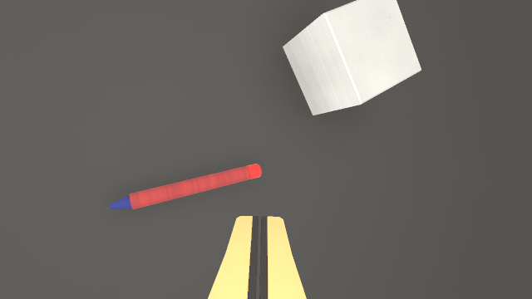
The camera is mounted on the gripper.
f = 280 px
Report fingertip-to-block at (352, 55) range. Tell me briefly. Around 9.9 cm, I'd say.
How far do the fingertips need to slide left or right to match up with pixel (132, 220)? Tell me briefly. It comes to 7.0 cm left.
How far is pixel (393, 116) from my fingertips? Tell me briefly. roughly 16.7 cm
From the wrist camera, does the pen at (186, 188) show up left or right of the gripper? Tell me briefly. For the pen at (186, 188), it's left.
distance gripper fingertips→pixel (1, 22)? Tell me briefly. Distance is 15.3 cm.
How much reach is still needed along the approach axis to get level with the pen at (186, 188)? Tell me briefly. Approx. 5.2 cm.
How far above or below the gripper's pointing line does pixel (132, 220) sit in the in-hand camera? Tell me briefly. Should be 3.5 cm down.
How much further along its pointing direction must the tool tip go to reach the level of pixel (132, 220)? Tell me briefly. About 4.3 cm, forward only.
